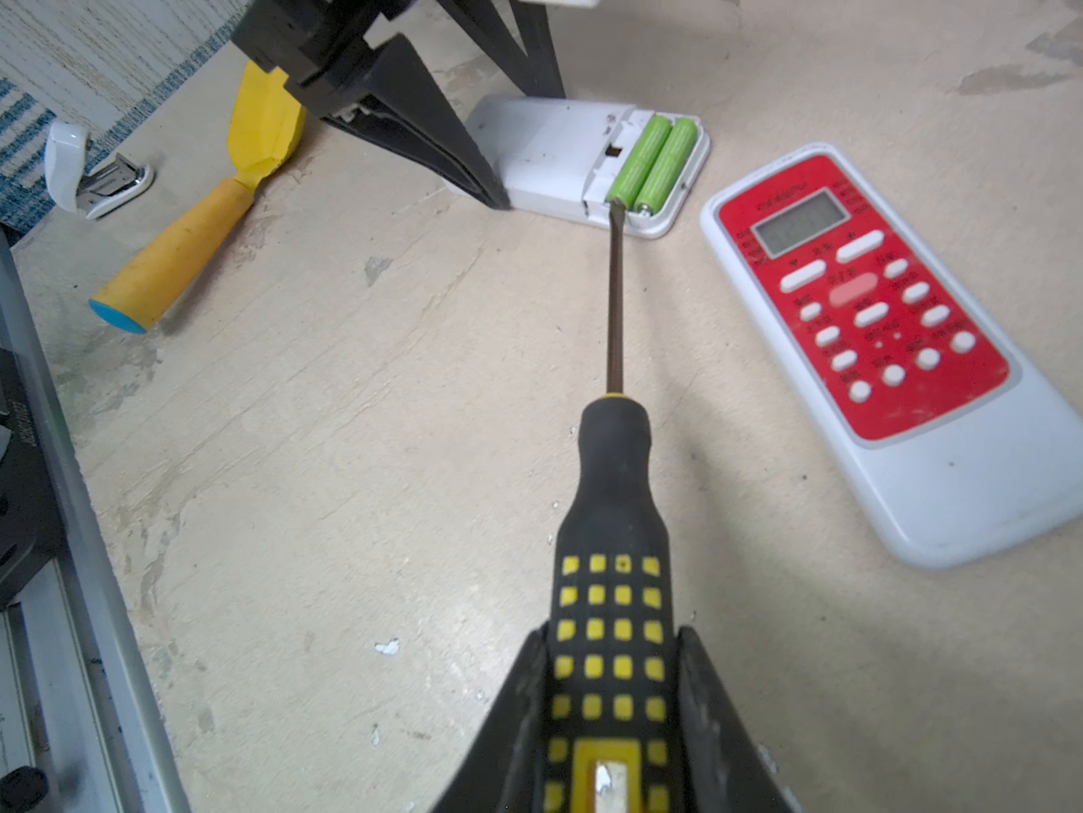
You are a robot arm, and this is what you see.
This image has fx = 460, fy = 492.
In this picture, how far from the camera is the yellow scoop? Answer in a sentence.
That's 302 mm.

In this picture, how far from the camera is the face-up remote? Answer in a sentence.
That's 114 mm.

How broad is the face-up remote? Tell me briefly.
Close to 53 mm.

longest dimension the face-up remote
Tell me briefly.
About 130 mm, I think.

